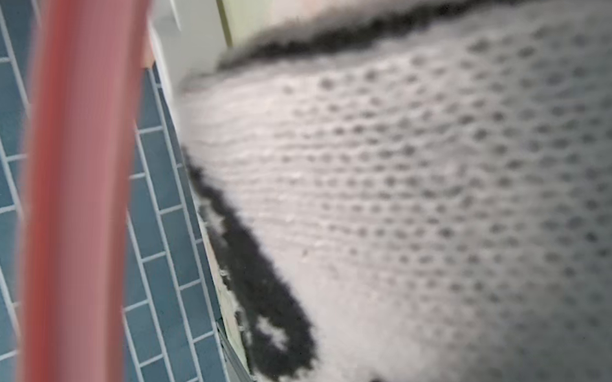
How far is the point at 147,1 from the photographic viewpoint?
0.229 ft

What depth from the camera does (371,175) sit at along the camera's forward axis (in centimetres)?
6.1

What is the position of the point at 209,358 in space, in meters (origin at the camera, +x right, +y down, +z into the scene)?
(-0.153, 0.262, 0.815)

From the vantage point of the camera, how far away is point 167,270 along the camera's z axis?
30.25 inches

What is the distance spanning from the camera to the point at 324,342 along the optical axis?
8.5cm

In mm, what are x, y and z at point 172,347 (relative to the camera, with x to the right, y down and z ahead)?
(-207, 233, 790)

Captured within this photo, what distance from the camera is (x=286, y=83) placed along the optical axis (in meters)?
0.06

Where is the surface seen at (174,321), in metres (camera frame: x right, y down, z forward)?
(-0.204, 0.194, 0.785)

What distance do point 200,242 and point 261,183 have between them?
28.62 inches

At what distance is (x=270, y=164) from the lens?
73 mm

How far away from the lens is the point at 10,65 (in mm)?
661

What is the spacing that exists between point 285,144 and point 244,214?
0.067ft

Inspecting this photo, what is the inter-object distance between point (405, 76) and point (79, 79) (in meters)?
0.05

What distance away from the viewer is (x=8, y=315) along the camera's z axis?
70.3 centimetres

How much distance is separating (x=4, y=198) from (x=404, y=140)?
0.75 metres

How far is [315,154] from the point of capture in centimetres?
6.6
